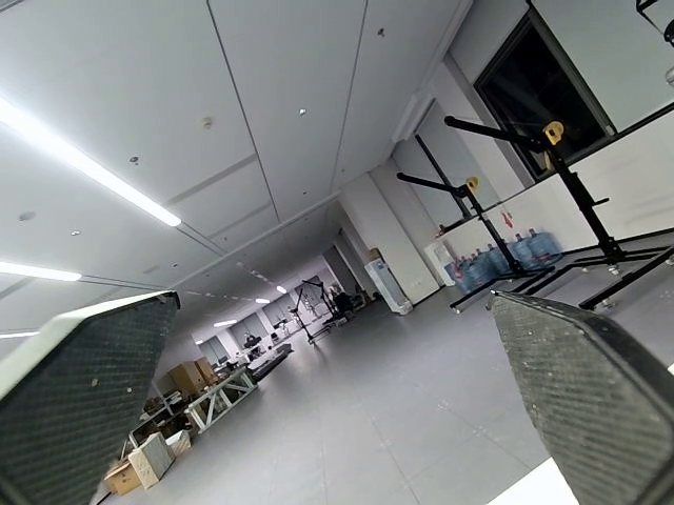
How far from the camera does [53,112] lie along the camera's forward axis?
5.567 ft

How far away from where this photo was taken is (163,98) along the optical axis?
2.00 meters

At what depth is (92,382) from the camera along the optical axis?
6.4cm

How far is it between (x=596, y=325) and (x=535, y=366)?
0.02m

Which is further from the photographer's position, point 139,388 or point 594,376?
point 139,388

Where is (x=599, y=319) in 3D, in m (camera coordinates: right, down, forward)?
(0.052, 0.009, 0.063)

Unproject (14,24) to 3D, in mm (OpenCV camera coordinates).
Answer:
(-1323, -1030, 1243)

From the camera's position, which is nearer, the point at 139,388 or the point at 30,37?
the point at 139,388

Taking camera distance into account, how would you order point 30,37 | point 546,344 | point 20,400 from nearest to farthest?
1. point 20,400
2. point 546,344
3. point 30,37

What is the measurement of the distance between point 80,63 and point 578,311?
7.354 feet

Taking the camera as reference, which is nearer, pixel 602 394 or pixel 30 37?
pixel 602 394

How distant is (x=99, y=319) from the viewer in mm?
64

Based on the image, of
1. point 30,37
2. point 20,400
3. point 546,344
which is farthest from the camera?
point 30,37

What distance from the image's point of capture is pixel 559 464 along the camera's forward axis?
72 mm

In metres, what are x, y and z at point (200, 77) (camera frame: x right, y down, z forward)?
(-0.844, -1.229, 1.988)

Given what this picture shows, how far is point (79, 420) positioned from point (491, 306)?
109 mm

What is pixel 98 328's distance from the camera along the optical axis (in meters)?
0.06

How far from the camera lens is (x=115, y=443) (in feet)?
0.24

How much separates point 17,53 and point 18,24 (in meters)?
0.14

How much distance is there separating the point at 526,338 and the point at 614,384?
0.03m

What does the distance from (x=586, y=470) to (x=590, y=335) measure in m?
0.03

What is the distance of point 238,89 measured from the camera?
223.1 centimetres

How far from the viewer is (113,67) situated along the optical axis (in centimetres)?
165.7
